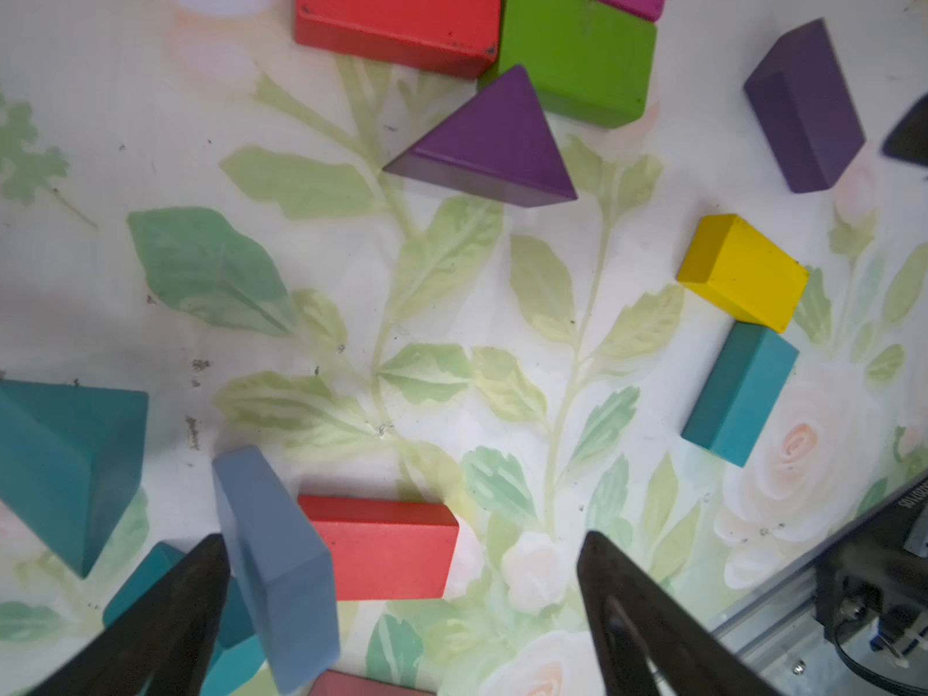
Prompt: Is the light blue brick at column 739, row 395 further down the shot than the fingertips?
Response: No.

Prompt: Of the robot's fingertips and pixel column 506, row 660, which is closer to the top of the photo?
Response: The robot's fingertips.

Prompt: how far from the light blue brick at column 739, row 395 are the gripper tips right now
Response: ~7.1 in.

